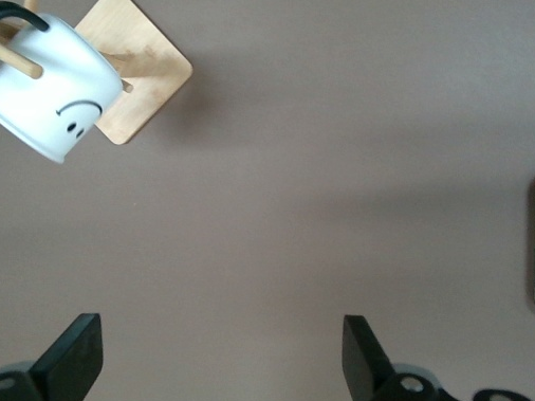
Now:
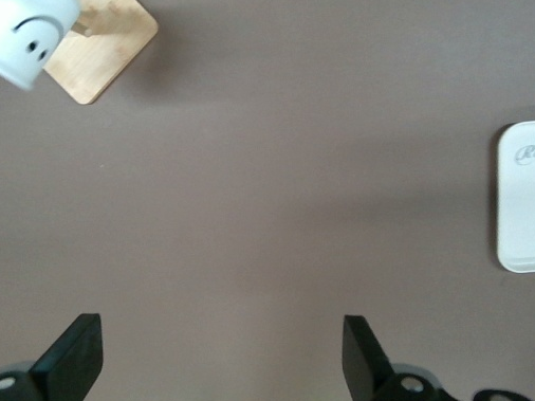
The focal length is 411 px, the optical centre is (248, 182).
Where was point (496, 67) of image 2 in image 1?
out of view
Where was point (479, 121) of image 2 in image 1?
[517, 165]
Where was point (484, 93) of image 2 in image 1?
[523, 137]
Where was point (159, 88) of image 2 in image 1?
[192, 129]
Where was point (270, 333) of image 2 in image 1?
[298, 372]
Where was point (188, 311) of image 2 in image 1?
[217, 348]
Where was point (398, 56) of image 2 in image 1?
[434, 100]
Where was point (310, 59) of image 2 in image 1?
[344, 102]
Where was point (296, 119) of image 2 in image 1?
[329, 161]
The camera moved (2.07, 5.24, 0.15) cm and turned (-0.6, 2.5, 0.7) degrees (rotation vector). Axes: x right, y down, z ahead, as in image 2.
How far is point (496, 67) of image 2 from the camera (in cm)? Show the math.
Same point in image 1: out of view, so can't triangulate
Depth by eye ≈ 55.8 cm
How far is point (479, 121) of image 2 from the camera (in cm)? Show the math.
Same point in image 1: (517, 165)
Lens distortion: small
Without the rotation = (517, 165) rotated by (0.6, -2.5, -0.7) degrees = (492, 158)
Shift in y = 158 − 121 = 37 px
Pixels from centre = 158 − 182 = -24 px
Depth = (focal length × move down − pixels from centre × move ahead) / shift = (411 × 5.24 − (-24) × 0.15) / 37 = (2153.64 − (-3.6)) / 37 = 2157.24 / 37 = 58.3 cm
